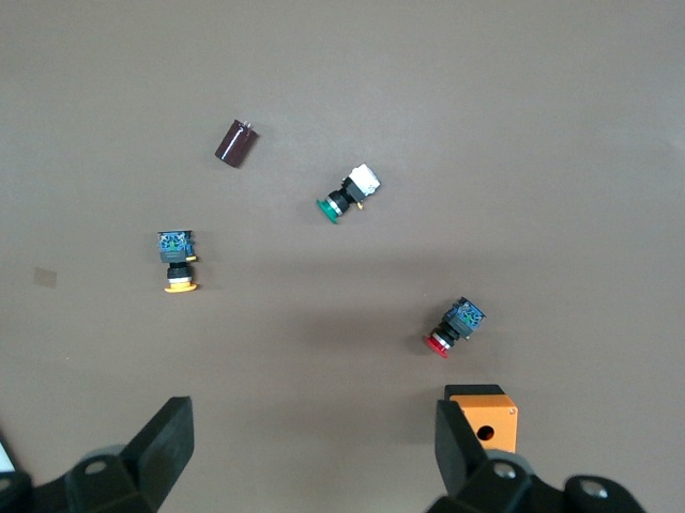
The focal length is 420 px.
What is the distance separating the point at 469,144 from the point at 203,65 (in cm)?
34.6

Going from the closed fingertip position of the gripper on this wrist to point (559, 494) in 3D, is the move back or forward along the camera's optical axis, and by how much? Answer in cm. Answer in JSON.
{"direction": "back", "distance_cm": 6.2}

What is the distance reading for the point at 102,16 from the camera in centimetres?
50.2

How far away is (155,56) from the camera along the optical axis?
1.669ft

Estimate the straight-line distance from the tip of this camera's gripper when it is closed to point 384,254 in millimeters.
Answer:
392

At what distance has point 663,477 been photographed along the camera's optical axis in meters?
0.592

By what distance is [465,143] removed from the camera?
0.522 meters

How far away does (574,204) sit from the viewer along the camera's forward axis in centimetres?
53.3

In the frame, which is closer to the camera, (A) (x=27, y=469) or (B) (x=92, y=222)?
(B) (x=92, y=222)

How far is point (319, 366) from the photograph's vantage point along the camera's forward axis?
1.872ft

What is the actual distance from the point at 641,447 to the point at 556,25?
585mm

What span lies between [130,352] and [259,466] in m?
0.246

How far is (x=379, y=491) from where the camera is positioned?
0.601 metres

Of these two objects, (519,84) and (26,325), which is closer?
(519,84)

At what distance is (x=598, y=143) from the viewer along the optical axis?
0.521m

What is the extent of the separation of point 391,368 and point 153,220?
37.5 cm

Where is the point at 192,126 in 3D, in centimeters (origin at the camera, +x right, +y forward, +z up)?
(-19.4, 52.2, 16.7)

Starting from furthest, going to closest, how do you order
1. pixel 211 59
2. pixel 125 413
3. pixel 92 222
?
1. pixel 125 413
2. pixel 92 222
3. pixel 211 59

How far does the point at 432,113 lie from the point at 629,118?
24.8cm

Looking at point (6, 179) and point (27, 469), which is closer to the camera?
point (6, 179)

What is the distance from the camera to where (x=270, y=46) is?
506 millimetres

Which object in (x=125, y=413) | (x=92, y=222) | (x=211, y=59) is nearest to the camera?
(x=211, y=59)

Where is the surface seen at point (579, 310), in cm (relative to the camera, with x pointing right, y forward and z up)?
(31.6, 55.5, -7.1)

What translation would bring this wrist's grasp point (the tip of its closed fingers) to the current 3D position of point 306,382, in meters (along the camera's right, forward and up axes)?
(-0.043, 0.411, -0.112)

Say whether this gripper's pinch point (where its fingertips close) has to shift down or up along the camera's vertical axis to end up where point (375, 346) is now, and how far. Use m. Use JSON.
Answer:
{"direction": "down", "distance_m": 0.061}

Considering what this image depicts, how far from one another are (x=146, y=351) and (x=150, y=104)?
329 millimetres

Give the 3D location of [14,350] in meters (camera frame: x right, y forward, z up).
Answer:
(-0.460, 0.571, -0.128)
